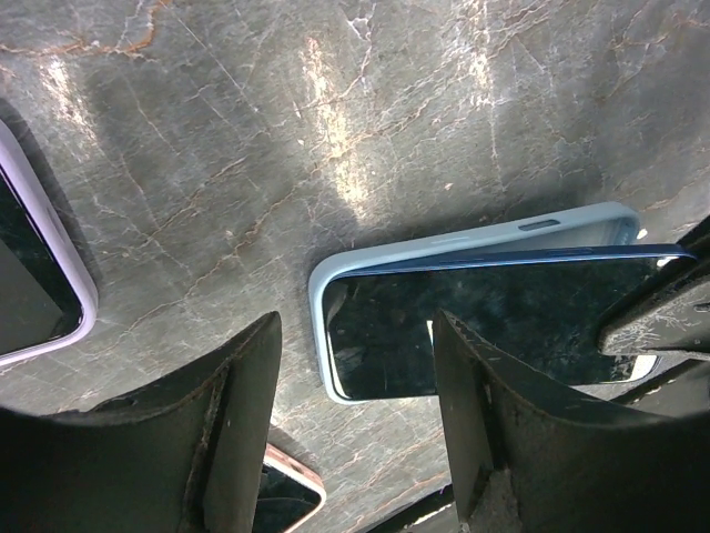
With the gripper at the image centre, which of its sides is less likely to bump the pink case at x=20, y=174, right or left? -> Right
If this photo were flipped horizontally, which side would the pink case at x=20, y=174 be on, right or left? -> Right
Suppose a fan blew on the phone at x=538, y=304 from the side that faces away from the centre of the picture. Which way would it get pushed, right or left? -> Left
